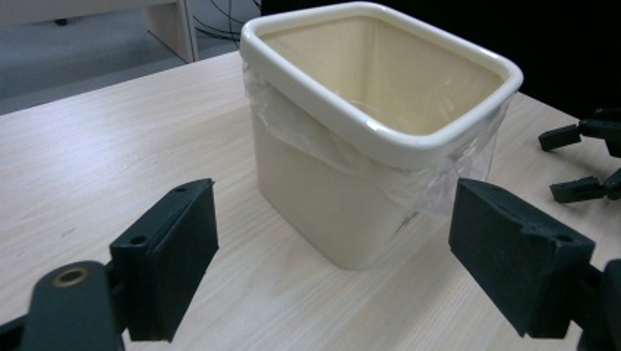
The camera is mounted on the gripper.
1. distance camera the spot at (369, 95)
338 millimeters
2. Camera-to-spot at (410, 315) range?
245 millimeters
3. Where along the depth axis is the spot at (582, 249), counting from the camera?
61 millimeters
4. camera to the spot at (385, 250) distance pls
283 millimeters
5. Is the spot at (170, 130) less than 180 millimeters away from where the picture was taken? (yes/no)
no
